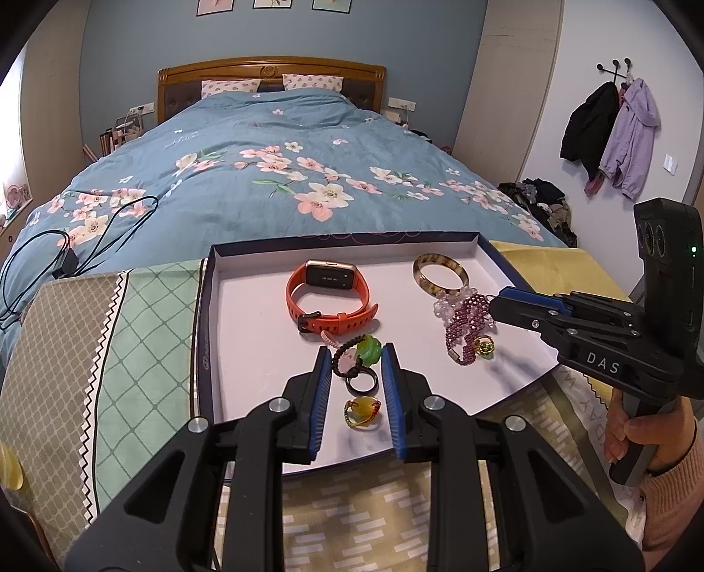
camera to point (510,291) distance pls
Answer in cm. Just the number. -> 18
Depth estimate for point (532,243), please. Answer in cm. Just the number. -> 60
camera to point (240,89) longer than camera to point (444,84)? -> no
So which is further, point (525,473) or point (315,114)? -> point (315,114)
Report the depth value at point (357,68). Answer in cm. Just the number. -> 161
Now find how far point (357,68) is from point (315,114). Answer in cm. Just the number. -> 78
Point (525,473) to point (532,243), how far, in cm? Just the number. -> 71
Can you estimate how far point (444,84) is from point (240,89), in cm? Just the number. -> 173
